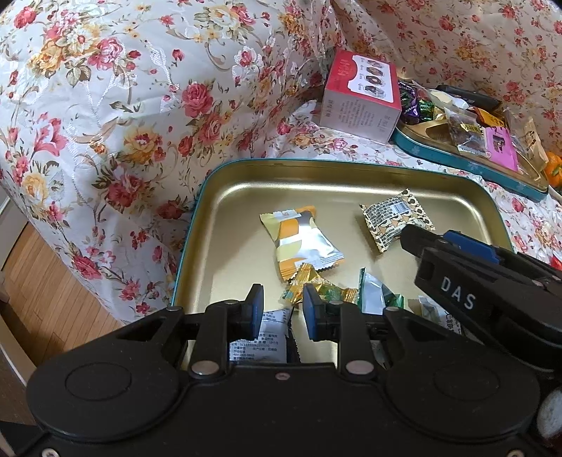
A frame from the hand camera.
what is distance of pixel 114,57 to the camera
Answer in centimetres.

11.5

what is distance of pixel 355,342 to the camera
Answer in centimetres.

7.2

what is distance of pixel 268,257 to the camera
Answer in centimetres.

22.8

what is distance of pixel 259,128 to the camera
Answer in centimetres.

28.2

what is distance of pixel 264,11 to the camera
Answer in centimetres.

19.2

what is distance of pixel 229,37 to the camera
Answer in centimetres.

16.9

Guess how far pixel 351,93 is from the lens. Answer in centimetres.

28.1

